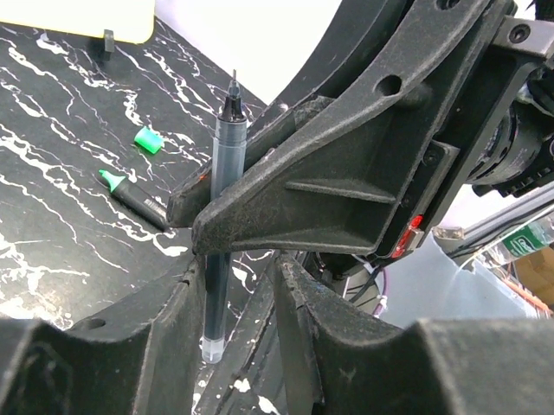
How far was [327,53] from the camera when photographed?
141 millimetres

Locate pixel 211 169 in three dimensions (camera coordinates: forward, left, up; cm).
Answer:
(12.1, 2.2, 1.2)

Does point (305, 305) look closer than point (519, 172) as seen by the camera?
Yes

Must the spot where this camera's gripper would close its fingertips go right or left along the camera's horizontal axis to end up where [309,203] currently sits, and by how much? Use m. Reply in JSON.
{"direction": "right", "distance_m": 0.027}

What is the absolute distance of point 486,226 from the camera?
0.747 meters

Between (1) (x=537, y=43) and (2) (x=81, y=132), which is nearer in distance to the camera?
(1) (x=537, y=43)

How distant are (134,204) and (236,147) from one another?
1.092 ft

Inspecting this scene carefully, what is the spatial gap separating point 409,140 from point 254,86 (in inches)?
24.10

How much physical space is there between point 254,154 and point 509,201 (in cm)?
74.2

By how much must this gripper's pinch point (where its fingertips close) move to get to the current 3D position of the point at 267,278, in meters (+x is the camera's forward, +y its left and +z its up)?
(0.334, -0.002, -0.073)

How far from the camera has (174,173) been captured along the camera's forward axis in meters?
0.481

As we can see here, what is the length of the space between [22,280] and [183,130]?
0.301 m

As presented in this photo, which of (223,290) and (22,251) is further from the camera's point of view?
(22,251)

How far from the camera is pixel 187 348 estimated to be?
99 millimetres

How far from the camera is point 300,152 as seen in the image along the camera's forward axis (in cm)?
12.0

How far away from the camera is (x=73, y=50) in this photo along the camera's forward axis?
0.500 metres

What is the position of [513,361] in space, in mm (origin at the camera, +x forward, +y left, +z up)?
(34, -20, -13)

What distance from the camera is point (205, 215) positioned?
0.113 meters

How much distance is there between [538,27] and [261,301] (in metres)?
0.385

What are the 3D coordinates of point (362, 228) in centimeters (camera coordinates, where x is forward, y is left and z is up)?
(15.6, -3.4, -0.9)

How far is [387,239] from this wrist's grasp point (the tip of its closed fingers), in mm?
60

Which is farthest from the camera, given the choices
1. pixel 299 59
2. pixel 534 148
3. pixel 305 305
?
pixel 299 59

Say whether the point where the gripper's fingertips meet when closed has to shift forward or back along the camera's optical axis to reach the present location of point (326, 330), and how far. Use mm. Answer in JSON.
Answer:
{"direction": "back", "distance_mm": 79}

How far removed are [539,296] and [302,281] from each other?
2864 mm

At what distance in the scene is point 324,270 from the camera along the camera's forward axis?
20.73 inches

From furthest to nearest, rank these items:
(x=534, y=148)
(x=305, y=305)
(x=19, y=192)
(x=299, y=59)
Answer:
(x=299, y=59), (x=19, y=192), (x=534, y=148), (x=305, y=305)

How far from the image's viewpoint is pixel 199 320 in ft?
0.402
